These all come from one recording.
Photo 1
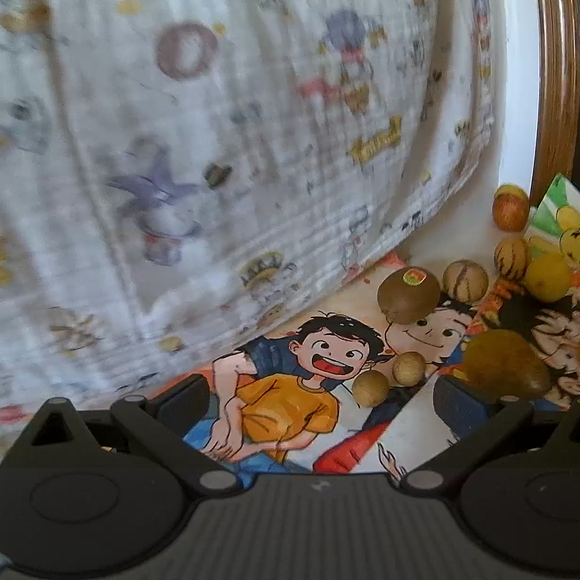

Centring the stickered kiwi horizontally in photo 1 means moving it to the left.
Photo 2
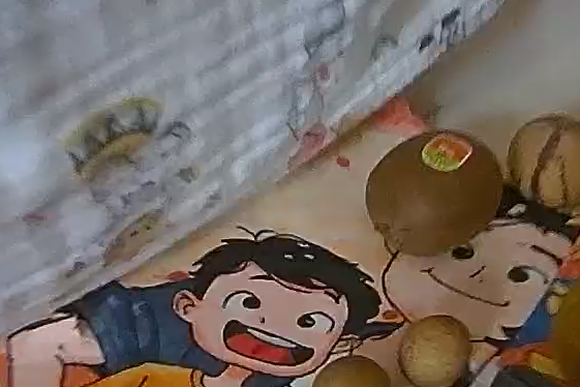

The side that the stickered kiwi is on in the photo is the right.
